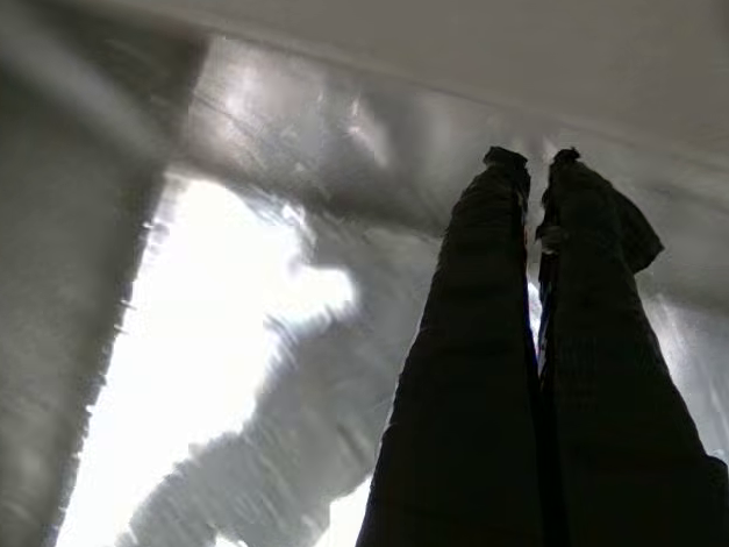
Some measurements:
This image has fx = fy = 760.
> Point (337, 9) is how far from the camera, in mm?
About 252 millimeters.
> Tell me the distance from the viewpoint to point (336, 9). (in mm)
About 252 millimeters.
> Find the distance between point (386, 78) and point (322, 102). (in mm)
About 24 millimeters.
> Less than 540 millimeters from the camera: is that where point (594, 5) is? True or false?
True.
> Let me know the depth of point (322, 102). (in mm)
About 263 millimeters.
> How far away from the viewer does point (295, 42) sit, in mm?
About 254 millimeters.
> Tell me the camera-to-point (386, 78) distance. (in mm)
About 254 millimeters.
